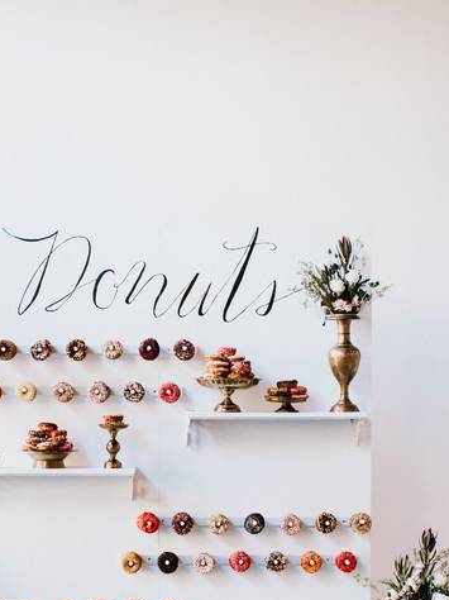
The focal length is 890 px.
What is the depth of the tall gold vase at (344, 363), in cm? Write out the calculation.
Opposite edges: (344, 313), (344, 413)
Real span ≈ 40.9 cm
Span in the image = 413 - 313 = 100 px
Depth = focal length · real span / span in the image = 890 · 40.9 / 100 = 364.0 cm
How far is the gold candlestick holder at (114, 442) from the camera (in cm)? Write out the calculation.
Opposite edges: (113, 415), (113, 469)
Real span ≈ 22.2 cm
Span in the image = 469 - 415 = 54 px
Depth = focal length · real span / span in the image = 890 · 22.2 / 54 = 365.9 cm
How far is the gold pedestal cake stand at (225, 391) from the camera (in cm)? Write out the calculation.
Opposite edges: (197, 381), (257, 384)
Real span ≈ 24.8 cm
Span in the image = √((257 - 197)² + (384 - 381)²) = 60 px
Depth = focal length · real span / span in the image = 890 · 24.8 / 60 = 367.9 cm
